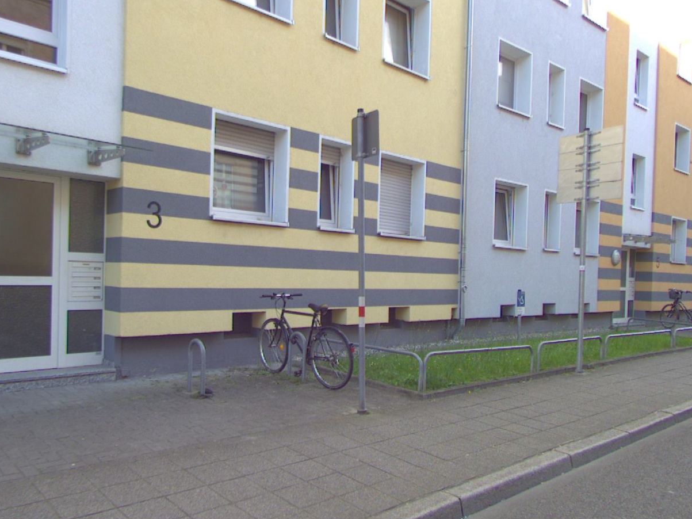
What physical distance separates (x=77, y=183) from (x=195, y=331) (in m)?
2.24

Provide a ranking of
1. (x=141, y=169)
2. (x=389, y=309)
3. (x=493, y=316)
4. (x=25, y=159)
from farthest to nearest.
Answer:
(x=493, y=316) > (x=389, y=309) > (x=141, y=169) > (x=25, y=159)

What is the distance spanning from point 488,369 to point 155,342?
4.37 metres

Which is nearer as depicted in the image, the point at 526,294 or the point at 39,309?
the point at 39,309

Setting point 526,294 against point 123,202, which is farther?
point 526,294

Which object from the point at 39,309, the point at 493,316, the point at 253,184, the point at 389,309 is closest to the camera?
the point at 39,309

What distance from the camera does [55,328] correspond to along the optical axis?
6225 mm

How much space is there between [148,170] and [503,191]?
8.95m

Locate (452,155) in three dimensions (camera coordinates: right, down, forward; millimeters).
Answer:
(1967, -1861, 10953)

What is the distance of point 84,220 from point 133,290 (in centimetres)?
97

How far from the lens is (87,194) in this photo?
655cm

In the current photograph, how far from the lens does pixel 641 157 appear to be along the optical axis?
56.4ft

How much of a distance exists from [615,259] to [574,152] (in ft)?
24.7

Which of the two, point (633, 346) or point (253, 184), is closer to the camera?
point (253, 184)

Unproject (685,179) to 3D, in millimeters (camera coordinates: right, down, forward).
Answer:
(10475, -2353, 18731)

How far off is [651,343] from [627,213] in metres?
5.49

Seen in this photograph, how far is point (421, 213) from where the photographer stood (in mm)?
10443

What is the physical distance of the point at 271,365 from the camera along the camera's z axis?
7344 millimetres

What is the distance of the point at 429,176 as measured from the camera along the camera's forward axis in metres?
10.5

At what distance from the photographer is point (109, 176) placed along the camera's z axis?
6478 mm

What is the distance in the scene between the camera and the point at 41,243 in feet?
19.9

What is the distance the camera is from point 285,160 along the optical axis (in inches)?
323

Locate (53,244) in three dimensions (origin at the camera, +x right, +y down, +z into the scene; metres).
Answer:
(-3.25, -0.17, 6.12)
